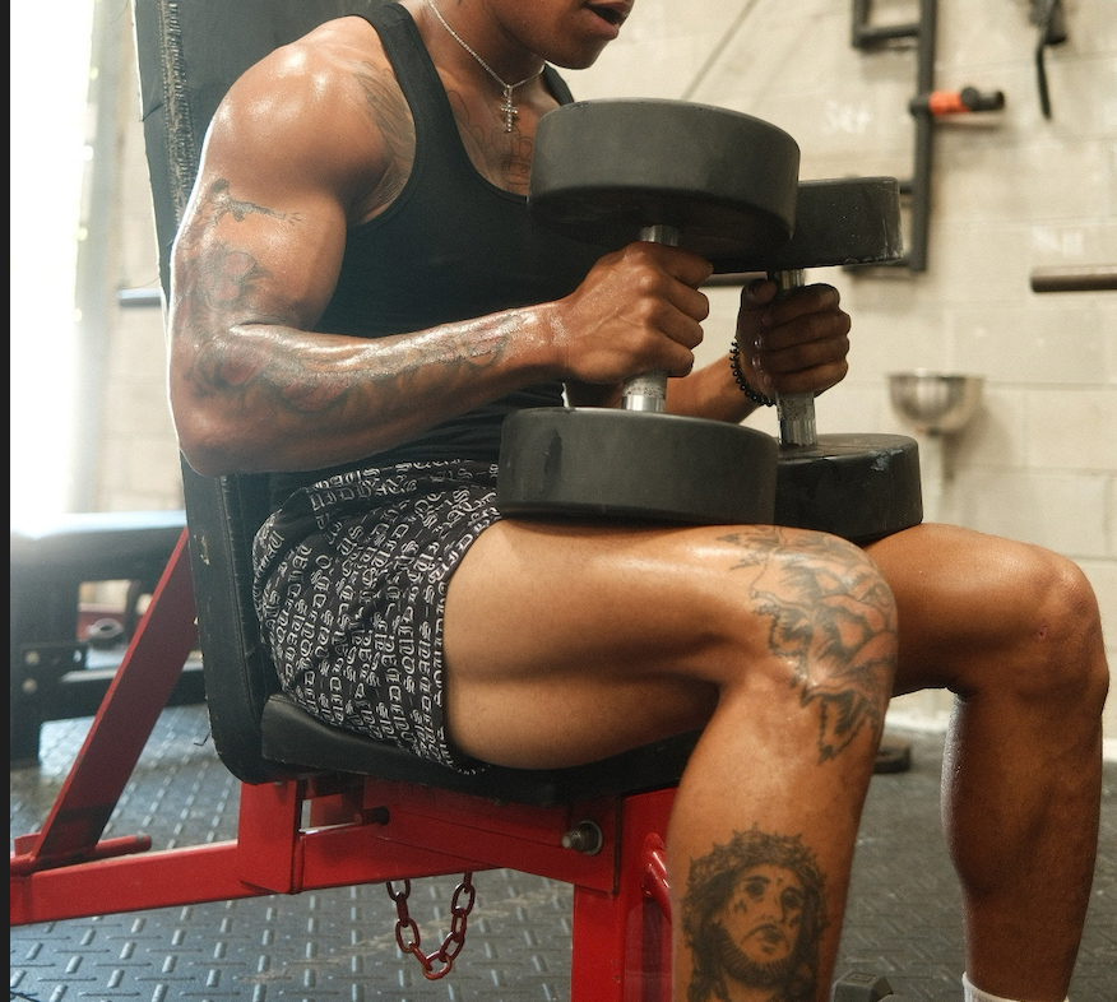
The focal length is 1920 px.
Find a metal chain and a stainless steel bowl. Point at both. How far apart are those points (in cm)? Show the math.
Metal chain: at (452, 936), depth ≈ 177.7 cm
Stainless steel bowl: at (935, 399), depth ≈ 334.5 cm
Gap across the image ≈ 95.3 cm
Depth gap = 334.5 - 177.7 = 156.8 cm
Total distance = sqrt(gap across the image^2 + depth gap^2) = sqrt(95.3^2 + 156.8^2) = 183.5 cm
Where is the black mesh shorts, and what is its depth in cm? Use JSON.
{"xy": [370, 595], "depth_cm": 150.3}
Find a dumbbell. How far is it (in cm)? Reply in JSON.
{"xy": [687, 210], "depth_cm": 140.5}
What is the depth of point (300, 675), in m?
1.564
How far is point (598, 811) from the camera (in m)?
1.522
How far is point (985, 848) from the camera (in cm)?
156.5
